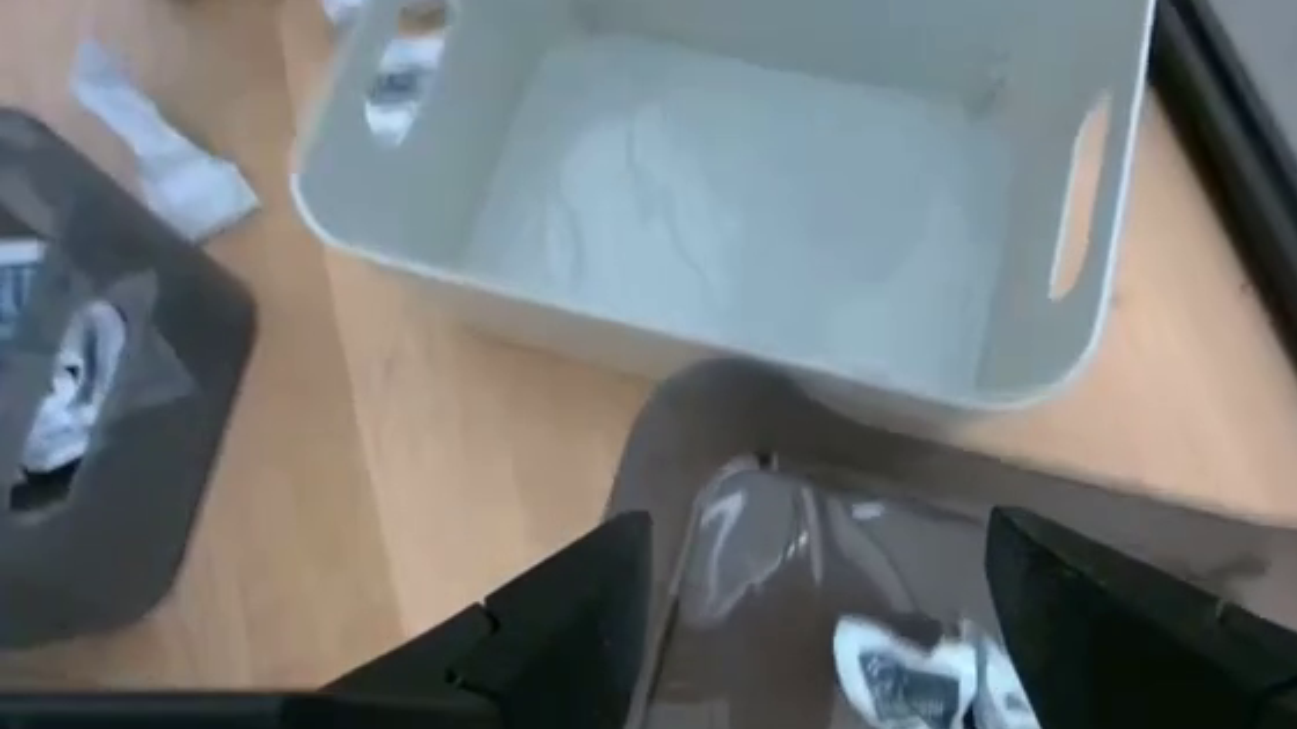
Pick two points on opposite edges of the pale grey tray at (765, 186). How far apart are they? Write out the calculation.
Physical size ≈ 19.3 cm
Edges: (297, 200), (1124, 200)
Size in pixels = 1124 - 297 = 827 px
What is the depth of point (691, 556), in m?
0.235
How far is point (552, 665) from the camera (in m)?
0.068
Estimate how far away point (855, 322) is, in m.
0.251
